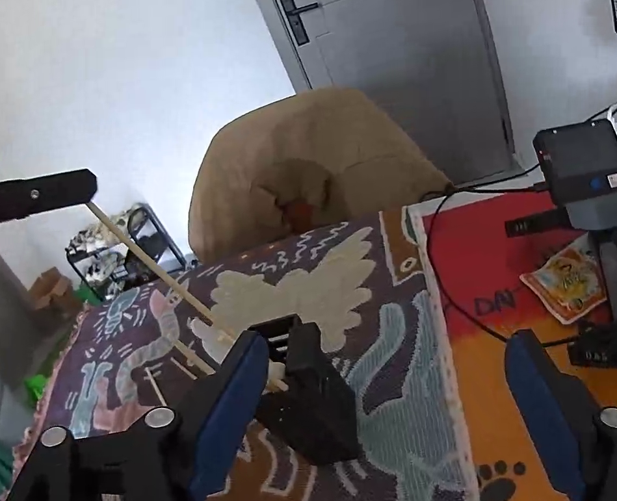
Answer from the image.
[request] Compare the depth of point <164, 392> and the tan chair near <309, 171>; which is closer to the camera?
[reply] Point <164, 392>.
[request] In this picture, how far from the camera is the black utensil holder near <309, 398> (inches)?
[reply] 10.6 in.
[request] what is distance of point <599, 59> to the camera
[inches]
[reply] 24.4 in.
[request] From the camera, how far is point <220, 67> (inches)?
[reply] 63.5 in.
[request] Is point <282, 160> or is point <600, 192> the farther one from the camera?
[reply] Point <282, 160>.
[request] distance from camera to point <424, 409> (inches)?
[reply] 12.5 in.
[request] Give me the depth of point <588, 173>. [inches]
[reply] 11.7 in.
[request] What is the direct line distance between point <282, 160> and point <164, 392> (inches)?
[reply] 18.6 in.
